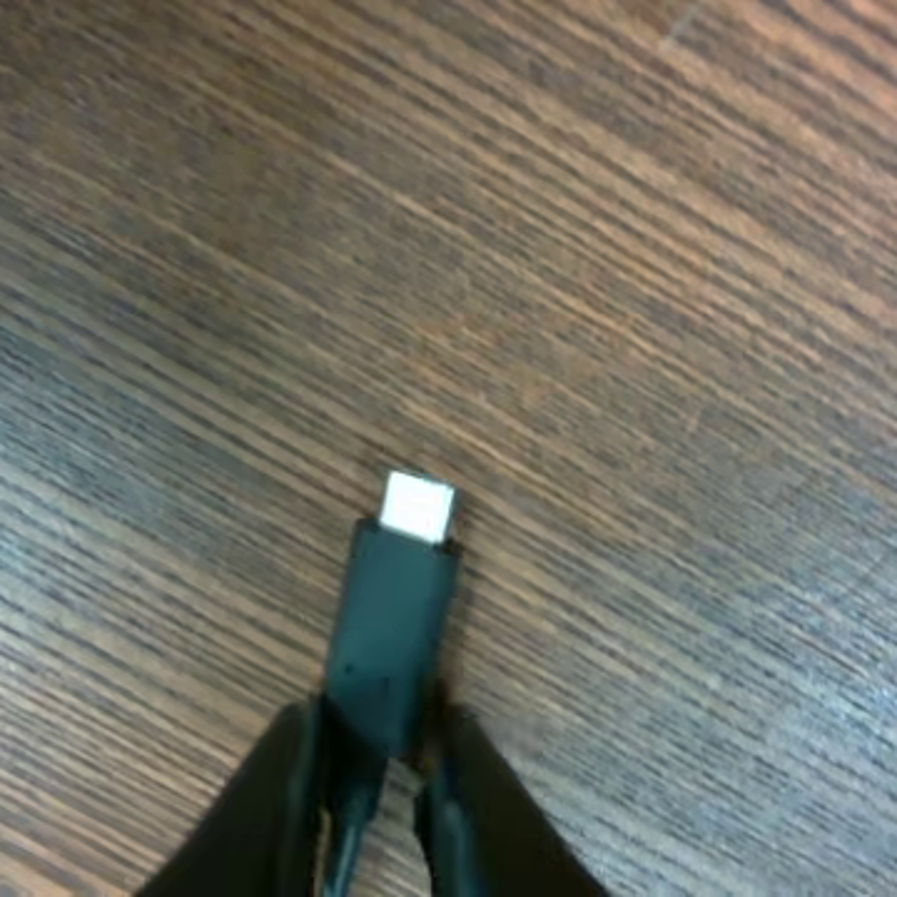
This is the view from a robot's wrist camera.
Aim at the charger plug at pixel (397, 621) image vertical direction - up
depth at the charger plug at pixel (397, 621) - 9.0 centimetres
